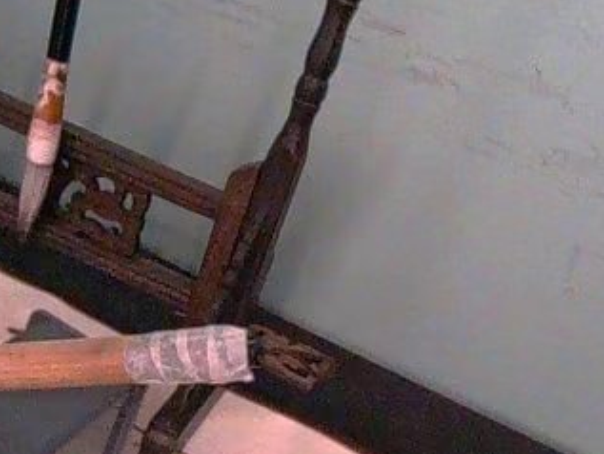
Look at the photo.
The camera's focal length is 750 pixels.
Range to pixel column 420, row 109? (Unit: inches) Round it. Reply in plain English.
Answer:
The distance from the camera to pixel column 420, row 109 is 16in.
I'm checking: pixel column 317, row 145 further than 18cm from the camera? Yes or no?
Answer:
Yes
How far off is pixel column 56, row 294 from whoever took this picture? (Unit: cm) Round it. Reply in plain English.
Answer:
Pixel column 56, row 294 sits 40cm from the camera.
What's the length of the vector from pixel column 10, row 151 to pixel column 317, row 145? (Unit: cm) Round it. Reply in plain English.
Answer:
Straight-line distance, pixel column 10, row 151 to pixel column 317, row 145: 21cm.
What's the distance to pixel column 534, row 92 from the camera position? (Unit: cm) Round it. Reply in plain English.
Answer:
In this image, the depth of pixel column 534, row 92 is roughly 37cm.
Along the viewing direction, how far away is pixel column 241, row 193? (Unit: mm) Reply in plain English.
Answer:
Along the camera's viewing axis, pixel column 241, row 193 is 314mm out.
